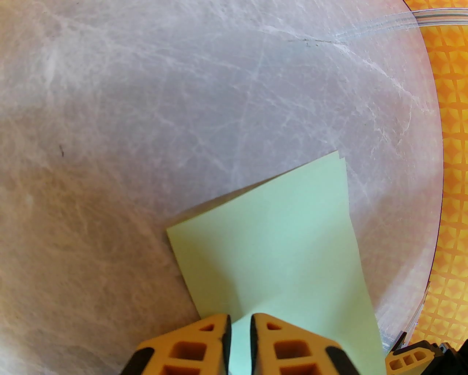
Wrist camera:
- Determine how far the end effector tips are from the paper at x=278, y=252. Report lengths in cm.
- 3.5 centimetres
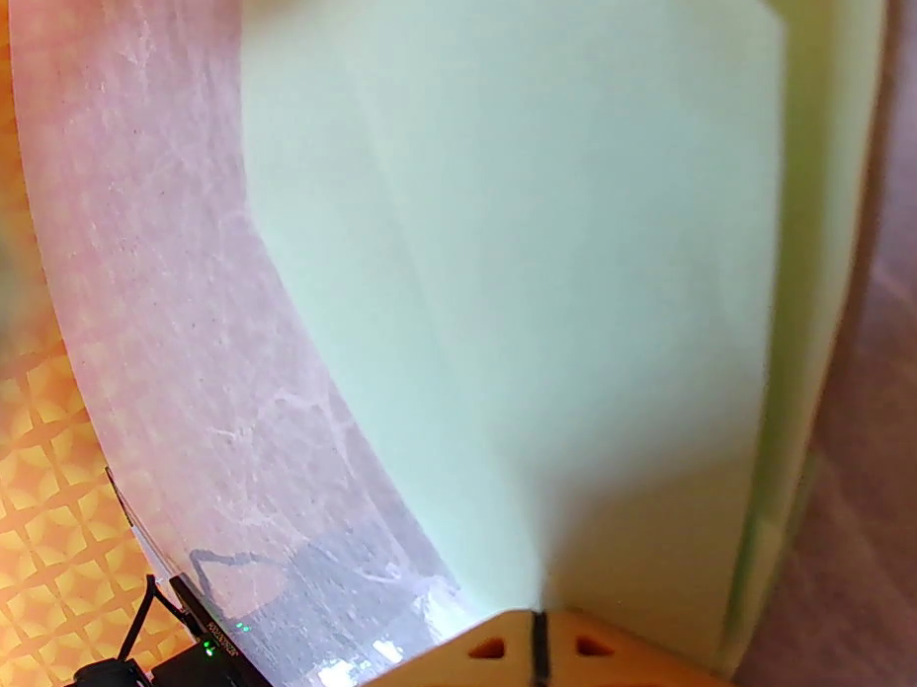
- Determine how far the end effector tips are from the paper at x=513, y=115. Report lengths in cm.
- 7.1 centimetres
